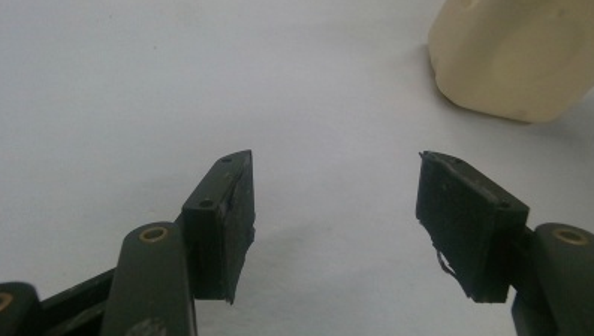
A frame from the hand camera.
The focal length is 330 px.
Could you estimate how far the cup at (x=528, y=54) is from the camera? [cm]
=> 15.9 centimeters
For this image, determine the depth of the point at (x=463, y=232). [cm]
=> 7.9 centimeters
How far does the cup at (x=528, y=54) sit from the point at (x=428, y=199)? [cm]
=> 11.9 centimeters
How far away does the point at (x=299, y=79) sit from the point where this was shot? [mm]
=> 193 millimeters
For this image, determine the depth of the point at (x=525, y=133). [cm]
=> 20.3 centimeters
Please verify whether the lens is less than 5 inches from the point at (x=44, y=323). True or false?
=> true
